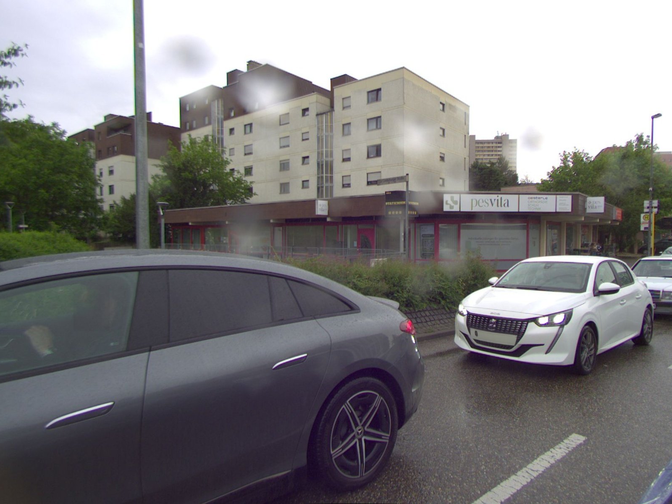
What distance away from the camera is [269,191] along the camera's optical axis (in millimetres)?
53262

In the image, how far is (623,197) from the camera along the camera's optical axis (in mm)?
39362

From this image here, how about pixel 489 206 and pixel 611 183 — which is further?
pixel 611 183

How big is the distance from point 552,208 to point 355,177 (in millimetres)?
25868

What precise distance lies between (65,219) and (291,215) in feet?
84.1

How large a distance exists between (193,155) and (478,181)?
1745 inches

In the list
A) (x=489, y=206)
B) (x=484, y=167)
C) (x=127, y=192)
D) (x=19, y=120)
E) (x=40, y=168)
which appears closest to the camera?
(x=19, y=120)

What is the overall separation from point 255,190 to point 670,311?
165 feet

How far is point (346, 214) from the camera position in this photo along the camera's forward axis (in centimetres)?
2367

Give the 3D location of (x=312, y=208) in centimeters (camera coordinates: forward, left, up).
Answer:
(2542, 141, 252)

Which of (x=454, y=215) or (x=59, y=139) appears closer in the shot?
(x=454, y=215)

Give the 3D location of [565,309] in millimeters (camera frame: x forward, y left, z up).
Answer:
(4908, -2768, -665)

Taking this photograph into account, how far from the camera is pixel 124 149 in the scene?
60.7 metres

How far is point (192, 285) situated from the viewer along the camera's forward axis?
2305mm

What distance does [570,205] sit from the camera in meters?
20.3

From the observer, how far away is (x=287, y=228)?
28.8 metres

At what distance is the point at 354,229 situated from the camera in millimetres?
26313

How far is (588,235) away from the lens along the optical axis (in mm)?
34661

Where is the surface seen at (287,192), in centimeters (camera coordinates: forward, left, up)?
(5099, 581, 704)

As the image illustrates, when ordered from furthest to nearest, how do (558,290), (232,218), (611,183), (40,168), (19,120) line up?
1. (611,183)
2. (40,168)
3. (232,218)
4. (19,120)
5. (558,290)

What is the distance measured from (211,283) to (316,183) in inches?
1816

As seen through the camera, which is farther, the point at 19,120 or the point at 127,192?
the point at 127,192

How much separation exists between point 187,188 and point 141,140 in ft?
118
